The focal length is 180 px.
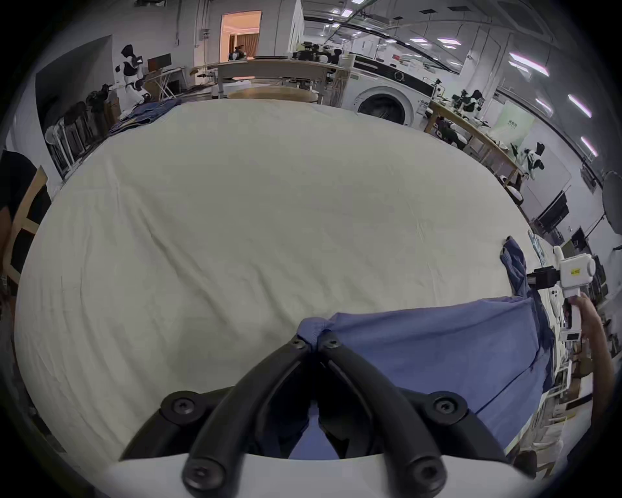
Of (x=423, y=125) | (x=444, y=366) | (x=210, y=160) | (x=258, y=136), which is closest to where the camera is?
(x=444, y=366)

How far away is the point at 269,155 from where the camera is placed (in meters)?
0.293

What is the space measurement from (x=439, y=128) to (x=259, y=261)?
4.746 meters

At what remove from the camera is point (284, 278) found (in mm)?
176

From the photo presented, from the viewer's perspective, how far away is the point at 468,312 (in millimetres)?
138

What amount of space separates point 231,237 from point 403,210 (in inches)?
10.01

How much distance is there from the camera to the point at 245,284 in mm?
166

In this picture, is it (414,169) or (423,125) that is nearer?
(414,169)

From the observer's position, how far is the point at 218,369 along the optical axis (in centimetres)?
11.9

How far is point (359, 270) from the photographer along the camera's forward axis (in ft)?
0.640

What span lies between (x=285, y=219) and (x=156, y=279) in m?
0.162

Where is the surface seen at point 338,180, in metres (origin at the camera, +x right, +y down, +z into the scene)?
(0.044, -0.111, 0.281)

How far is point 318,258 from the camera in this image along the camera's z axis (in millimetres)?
195

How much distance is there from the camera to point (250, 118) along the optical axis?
0.402 metres

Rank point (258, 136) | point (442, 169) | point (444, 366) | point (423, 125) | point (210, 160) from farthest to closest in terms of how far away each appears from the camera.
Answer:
point (423, 125)
point (442, 169)
point (258, 136)
point (210, 160)
point (444, 366)

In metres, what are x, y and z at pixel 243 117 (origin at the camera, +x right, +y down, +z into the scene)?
(-0.187, -0.367, 0.405)

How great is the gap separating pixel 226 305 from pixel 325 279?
0.321 ft

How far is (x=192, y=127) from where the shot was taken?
0.344 m

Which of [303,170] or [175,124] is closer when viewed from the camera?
[303,170]

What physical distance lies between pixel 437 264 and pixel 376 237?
4.01 inches

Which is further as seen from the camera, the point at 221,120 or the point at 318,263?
the point at 221,120

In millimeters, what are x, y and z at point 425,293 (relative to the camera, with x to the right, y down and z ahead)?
(139, 54, 192)

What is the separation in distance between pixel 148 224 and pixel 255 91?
1615 millimetres
